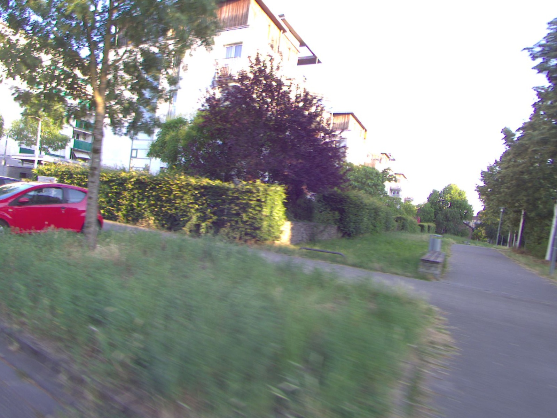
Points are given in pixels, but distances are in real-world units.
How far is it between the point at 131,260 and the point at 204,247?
239cm

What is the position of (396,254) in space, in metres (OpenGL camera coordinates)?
(4.80, -1.77, -13.98)

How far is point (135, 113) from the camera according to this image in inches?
298

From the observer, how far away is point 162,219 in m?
13.2

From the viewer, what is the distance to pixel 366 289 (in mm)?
5938

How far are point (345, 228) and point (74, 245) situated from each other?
1421 centimetres

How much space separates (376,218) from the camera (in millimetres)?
23746

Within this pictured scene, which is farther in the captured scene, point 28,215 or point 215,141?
point 215,141

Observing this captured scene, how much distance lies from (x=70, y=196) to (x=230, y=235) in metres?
4.87

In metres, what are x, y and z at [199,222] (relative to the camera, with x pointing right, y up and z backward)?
(-2.80, -0.45, -12.24)

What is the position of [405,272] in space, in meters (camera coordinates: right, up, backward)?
(3.38, -1.64, -9.19)

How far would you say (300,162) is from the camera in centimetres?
1319

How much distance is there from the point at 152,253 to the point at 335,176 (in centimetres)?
936

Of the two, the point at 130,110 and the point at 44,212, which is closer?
the point at 130,110

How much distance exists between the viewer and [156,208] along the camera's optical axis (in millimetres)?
13427

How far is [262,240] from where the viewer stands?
36.3 feet

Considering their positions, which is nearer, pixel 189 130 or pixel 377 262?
pixel 377 262

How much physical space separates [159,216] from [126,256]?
7848mm

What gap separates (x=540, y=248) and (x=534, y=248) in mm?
2808

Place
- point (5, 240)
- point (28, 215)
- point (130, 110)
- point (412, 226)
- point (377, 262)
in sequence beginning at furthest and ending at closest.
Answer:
1. point (412, 226)
2. point (377, 262)
3. point (28, 215)
4. point (130, 110)
5. point (5, 240)

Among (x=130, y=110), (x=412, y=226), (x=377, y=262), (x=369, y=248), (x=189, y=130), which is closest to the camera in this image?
(x=130, y=110)

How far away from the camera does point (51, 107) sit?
6.40 metres

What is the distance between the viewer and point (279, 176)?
13873mm
